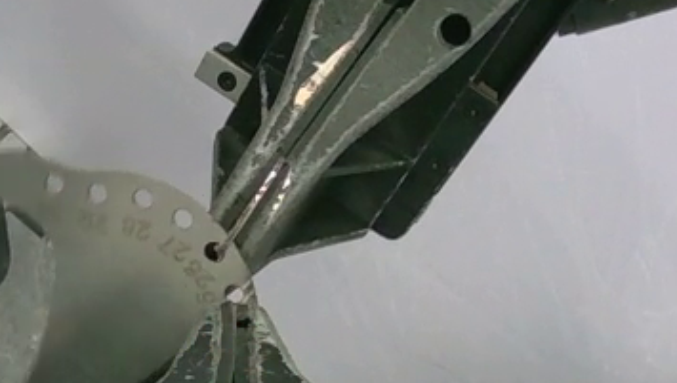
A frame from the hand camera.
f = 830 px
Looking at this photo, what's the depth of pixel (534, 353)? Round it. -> 0.80 m
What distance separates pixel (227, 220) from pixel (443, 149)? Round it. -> 0.08 m
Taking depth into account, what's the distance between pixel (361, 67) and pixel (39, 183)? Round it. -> 0.08 m
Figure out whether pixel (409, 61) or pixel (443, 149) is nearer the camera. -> pixel (409, 61)
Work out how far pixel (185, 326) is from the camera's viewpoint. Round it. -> 0.16 m
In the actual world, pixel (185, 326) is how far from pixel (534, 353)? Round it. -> 0.69 m
